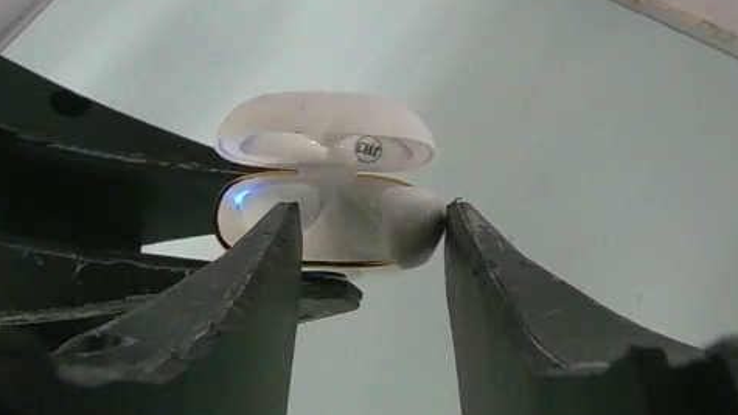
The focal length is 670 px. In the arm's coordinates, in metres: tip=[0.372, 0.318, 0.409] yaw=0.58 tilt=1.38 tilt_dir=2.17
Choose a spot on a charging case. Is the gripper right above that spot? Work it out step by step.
Charging case: at (330, 142)
Going straight down, the gripper lands at: (437, 410)
Gap right in the image ≈ -0.009 m
Gap up in the image ≈ 0.017 m
Image right, in the arm's axes = (cos(yaw), sin(yaw)) = (cos(0.58), sin(0.58)) = (0.836, 0.548)
Image up, in the arm's axes = (-sin(yaw), cos(yaw)) = (-0.548, 0.836)
Move = gap right × image right + gap up × image up = -0.009 × (0.836, 0.548) + 0.017 × (-0.548, 0.836) = (-0.017, 0.009) m
Goal = tip + move = (0.372, 0.318) + (-0.017, 0.009) = (0.355, 0.327) m
Length of the move = √((-0.017)² + 0.009²) = 0.019 m
Lined up (within 0.02 m)? 0.019 < 0.02, so yes
